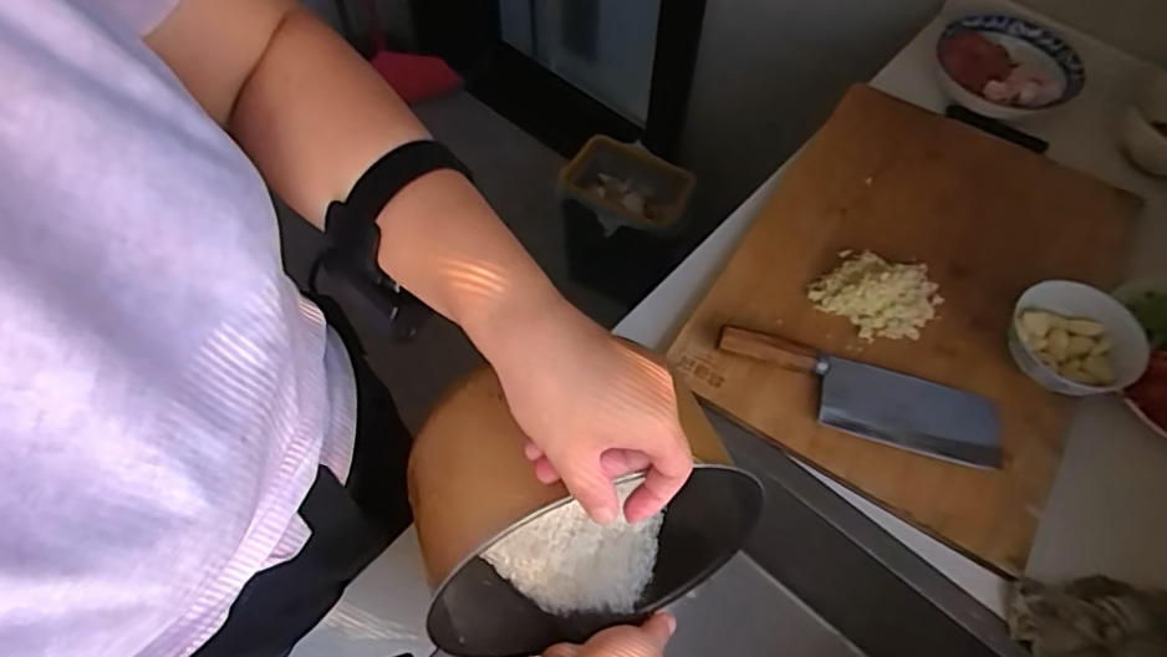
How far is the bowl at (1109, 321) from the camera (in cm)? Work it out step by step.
Endpoints: (1008, 344), (1149, 345)
Physical size ≈ 13.1 cm
Size in pixels = √((1149 - 1008)² + (345 - 344)²) = 141 px
Focal length ≈ 700 px
Depth = focal length × physical size / size in pixels = 700 × 13.1 / 141 = 65.0 cm
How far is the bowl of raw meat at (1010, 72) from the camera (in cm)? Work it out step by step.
Endpoints: (938, 66), (1084, 67)
Physical size ≈ 17.8 cm
Size in pixels = √((1084 - 938)² + (67 - 66)²) = 146 px
Depth = focal length × physical size / size in pixels = 700 × 17.8 / 146 = 85.3 cm
